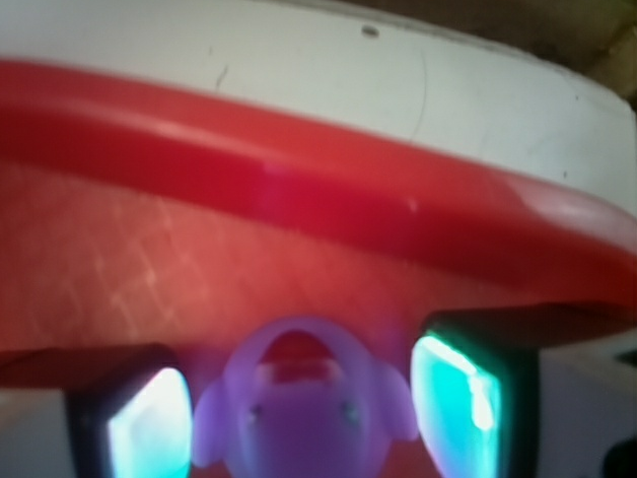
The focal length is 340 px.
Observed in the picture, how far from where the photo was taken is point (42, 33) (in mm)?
85

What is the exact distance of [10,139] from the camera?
0.066m

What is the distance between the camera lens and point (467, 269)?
7.3cm

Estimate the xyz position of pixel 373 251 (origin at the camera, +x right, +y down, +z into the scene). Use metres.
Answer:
(0.012, 0.003, 0.073)

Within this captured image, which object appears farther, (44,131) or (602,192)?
(602,192)

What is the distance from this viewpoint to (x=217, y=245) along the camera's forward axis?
0.071m

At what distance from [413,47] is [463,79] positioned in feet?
0.053

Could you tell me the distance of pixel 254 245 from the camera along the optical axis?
0.071 meters

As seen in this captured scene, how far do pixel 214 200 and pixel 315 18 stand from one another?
61 millimetres

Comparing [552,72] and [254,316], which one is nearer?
[254,316]

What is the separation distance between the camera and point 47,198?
69mm

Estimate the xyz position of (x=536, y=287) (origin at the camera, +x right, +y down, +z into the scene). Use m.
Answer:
(0.049, 0.011, 0.074)

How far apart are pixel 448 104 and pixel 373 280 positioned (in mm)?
52

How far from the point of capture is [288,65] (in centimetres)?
8.8

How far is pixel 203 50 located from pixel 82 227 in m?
0.056

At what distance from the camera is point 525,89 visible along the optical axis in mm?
91

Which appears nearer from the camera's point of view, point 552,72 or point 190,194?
point 190,194

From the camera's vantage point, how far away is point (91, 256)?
0.223 feet

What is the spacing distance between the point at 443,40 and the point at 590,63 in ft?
0.163

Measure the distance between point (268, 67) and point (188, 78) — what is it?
0.021m

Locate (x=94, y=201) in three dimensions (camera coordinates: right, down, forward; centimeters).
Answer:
(-5.0, -0.8, 7.0)
